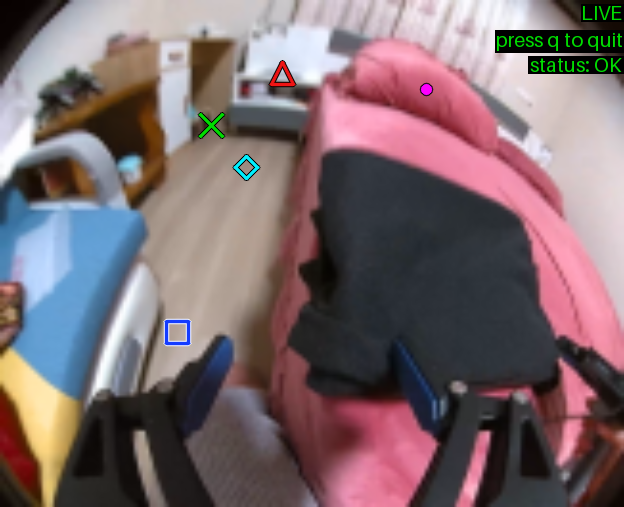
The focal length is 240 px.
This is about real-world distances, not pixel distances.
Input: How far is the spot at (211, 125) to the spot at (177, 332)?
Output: Approximately 174.5 cm.
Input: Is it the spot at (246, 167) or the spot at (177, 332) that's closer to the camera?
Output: The spot at (177, 332).
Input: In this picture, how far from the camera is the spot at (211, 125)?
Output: Approximately 161.2 cm.
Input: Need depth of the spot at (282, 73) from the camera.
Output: Approximately 133.0 cm.
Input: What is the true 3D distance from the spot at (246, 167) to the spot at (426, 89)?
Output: Approximately 103.3 cm.
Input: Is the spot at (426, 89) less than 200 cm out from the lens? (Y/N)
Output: Y.
